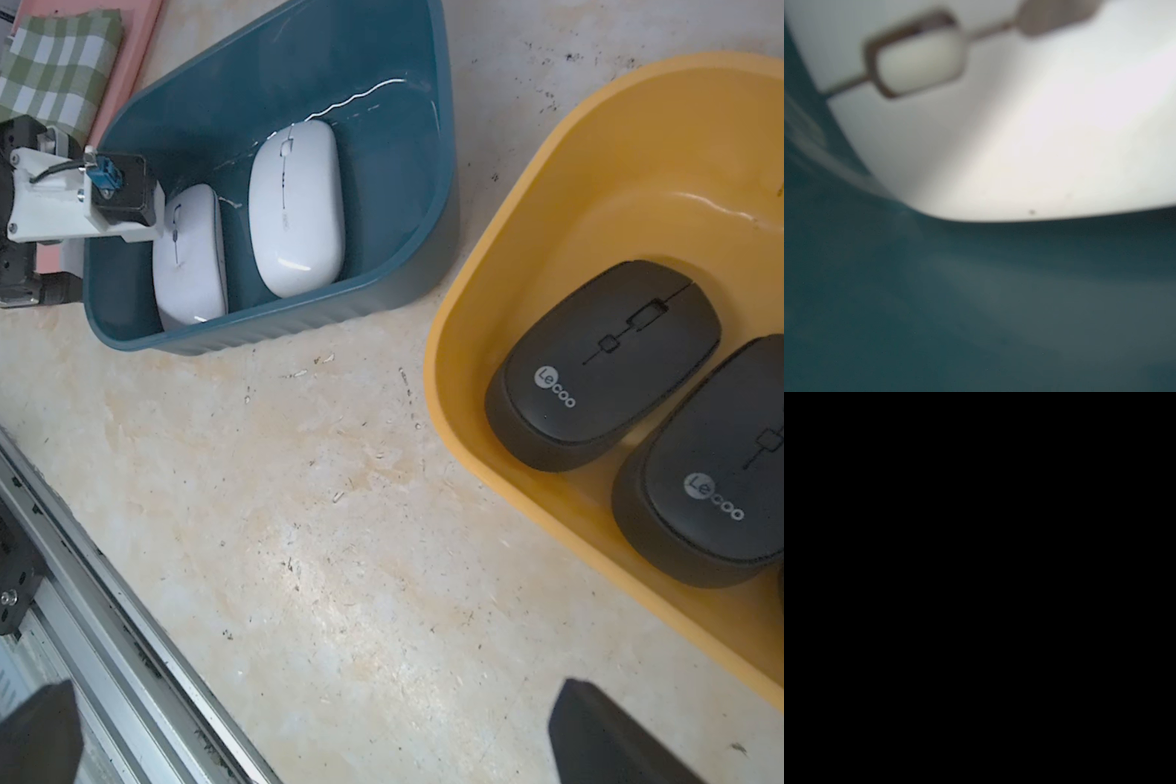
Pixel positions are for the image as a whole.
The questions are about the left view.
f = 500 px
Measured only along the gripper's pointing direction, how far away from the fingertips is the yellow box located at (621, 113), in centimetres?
About 15.7 cm.
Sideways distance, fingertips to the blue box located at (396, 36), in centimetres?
Right by 3.9 cm.
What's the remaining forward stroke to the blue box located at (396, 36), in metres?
About 0.268 m.
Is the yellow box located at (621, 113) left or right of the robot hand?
Right.
